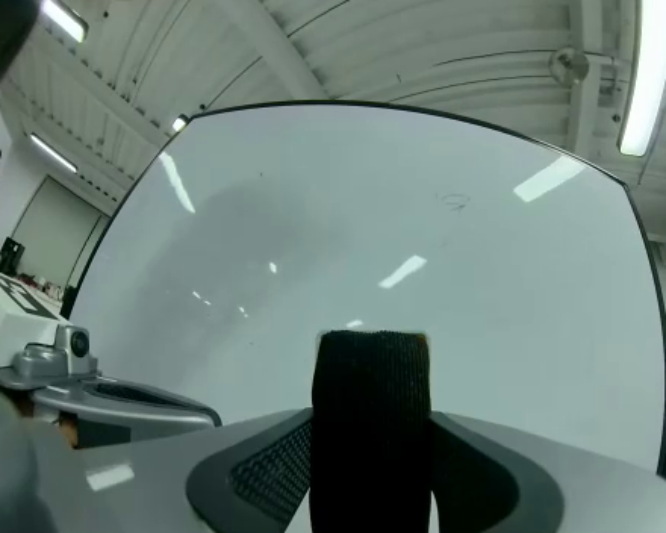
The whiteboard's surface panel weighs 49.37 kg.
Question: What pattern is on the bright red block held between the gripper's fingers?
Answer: The held block is black, not red, with a ribbed texture.

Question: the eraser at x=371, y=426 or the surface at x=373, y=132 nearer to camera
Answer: The eraser at x=371, y=426

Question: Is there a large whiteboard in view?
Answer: Yes, there is.

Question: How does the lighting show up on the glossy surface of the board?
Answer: The overhead lights leave several bright white reflections on it.

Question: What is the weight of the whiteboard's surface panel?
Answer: The whiteboard's surface panel weighs 49.37 kg.

